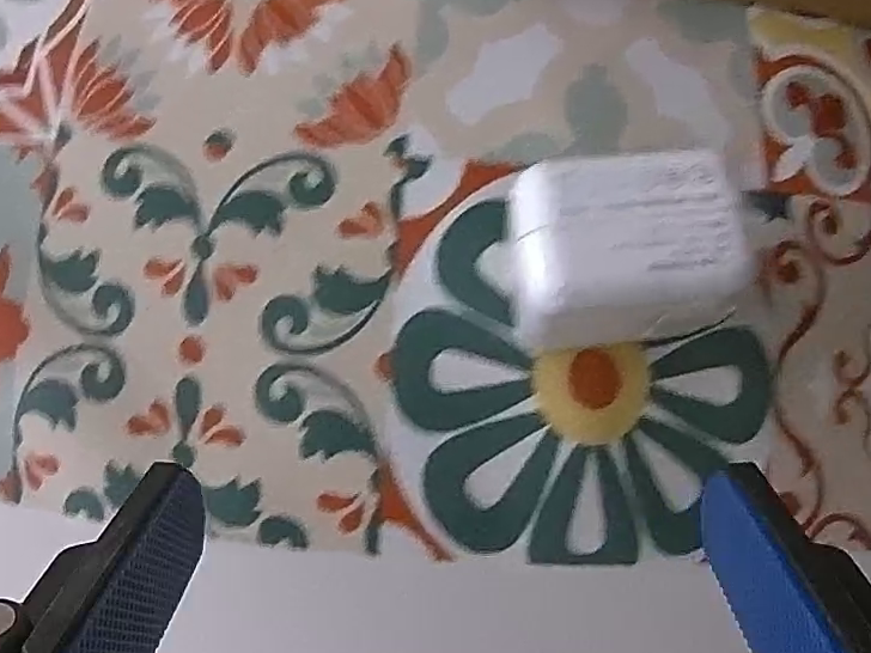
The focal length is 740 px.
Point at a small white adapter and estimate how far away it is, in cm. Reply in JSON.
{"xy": [629, 248], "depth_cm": 12.4}
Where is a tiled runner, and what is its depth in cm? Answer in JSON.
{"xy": [151, 102], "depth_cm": 17.2}
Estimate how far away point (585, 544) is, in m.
0.16
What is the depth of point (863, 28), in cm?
19.0
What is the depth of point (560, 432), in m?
0.16
